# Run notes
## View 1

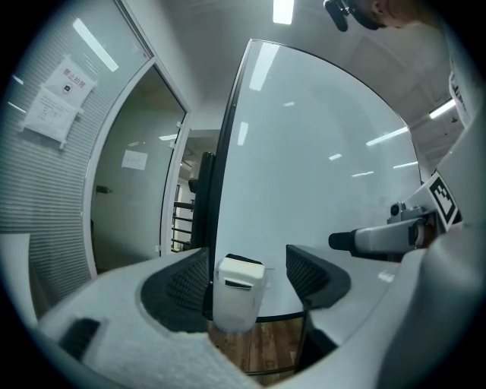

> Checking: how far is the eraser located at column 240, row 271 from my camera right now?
approximately 11.4 centimeters
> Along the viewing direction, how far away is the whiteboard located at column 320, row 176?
approximately 19.3 centimeters
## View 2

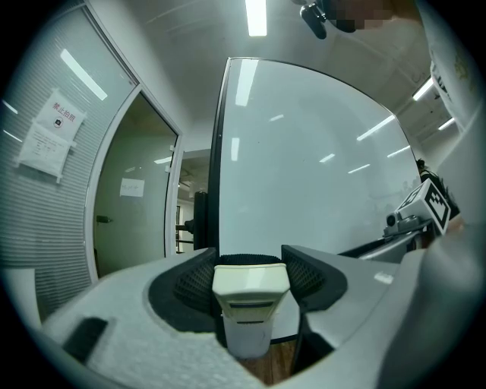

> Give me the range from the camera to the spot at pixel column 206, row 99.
approximately 135.5 centimeters
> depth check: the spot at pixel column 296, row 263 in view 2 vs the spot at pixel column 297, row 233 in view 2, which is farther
the spot at pixel column 297, row 233 in view 2
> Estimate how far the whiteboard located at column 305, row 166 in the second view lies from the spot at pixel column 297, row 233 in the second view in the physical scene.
approximately 12.4 centimeters
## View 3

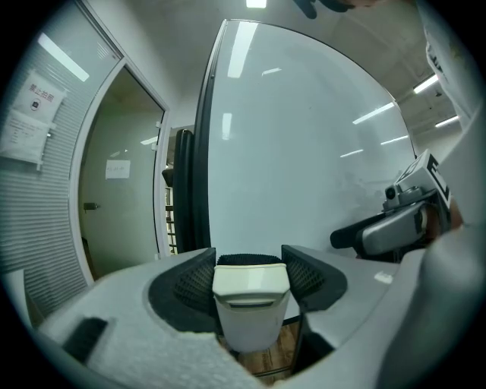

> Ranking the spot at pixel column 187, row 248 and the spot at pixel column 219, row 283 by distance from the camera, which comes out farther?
the spot at pixel column 187, row 248
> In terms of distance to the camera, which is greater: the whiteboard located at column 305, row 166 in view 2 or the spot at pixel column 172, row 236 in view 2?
the spot at pixel column 172, row 236 in view 2
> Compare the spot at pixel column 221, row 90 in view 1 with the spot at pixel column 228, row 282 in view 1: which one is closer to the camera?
the spot at pixel column 228, row 282 in view 1
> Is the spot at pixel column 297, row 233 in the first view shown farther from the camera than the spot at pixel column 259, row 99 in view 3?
yes
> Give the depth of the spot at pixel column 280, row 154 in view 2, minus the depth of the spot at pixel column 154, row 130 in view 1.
-80.6 centimeters
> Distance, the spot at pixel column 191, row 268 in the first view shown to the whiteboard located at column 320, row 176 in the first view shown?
approximately 23.4 centimeters
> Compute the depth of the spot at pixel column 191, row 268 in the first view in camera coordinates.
approximately 6.1 centimeters
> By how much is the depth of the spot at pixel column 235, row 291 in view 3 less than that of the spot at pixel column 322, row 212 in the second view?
13.2 centimeters
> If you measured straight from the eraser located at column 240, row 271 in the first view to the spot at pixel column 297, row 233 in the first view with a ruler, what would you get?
approximately 12.0 centimeters
